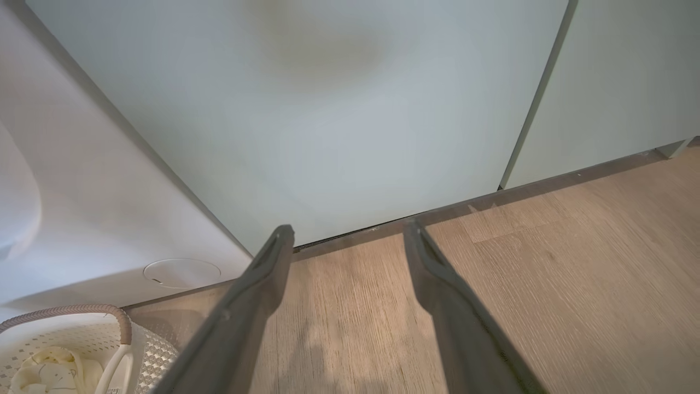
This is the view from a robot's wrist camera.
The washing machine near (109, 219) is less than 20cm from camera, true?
no

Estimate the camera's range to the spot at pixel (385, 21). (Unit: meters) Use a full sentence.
The distance from the camera to the spot at pixel (385, 21) is 0.214m.

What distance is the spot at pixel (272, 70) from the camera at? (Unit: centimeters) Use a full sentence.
The spot at pixel (272, 70) appears at a camera distance of 22.3cm.

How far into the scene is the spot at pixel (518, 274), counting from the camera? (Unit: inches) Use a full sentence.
The distance from the camera to the spot at pixel (518, 274) is 17.4in.

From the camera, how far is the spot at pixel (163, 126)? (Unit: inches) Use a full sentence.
The range from the camera to the spot at pixel (163, 126) is 9.4in.

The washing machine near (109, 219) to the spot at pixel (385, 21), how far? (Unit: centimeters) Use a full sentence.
The estimated distance from the spot at pixel (385, 21) to the washing machine near (109, 219) is 36.7cm.

